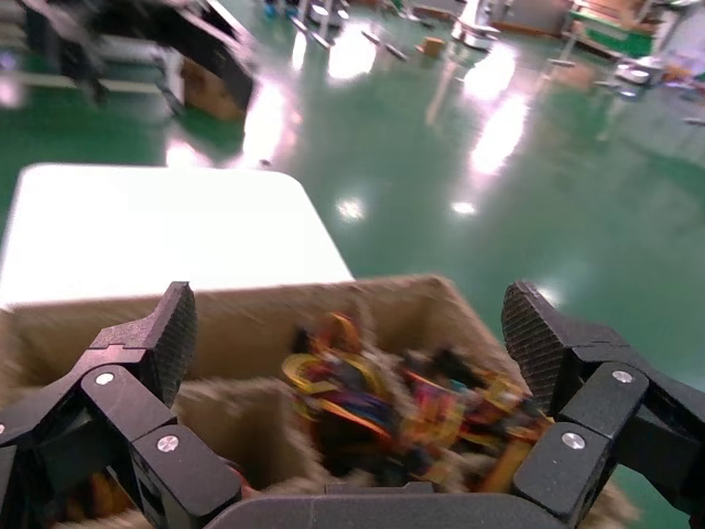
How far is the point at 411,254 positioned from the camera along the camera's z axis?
2.33 meters

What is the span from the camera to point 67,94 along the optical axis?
2695 mm

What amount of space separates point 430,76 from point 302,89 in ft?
5.66

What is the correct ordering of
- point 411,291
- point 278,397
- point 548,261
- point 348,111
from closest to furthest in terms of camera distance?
point 278,397 < point 411,291 < point 548,261 < point 348,111

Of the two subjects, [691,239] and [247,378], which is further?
[691,239]

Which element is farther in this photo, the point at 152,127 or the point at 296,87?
the point at 296,87

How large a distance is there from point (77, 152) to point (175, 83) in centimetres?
95.8

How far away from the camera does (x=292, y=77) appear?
3846 mm

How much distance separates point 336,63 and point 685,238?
311.1 centimetres

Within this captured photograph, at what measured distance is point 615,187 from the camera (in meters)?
3.71

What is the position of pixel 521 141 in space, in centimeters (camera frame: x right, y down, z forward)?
(136.3, -99.8, 401.8)

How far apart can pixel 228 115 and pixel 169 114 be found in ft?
1.22

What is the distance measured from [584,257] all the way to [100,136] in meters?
2.70

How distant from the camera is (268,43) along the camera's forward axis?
4436 mm

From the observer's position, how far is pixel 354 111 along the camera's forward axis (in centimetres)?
360.9

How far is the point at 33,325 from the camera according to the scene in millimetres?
340

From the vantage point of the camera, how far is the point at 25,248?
2.525 ft

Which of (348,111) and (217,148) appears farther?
(348,111)

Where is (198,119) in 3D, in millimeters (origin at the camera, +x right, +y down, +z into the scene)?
(-937, -881, 2859)

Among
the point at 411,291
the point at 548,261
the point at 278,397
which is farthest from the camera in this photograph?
the point at 548,261

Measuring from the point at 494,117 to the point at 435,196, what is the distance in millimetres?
1871

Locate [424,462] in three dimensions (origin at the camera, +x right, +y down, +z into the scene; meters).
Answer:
(0.049, 0.136, 0.333)

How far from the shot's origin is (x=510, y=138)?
13.091 ft
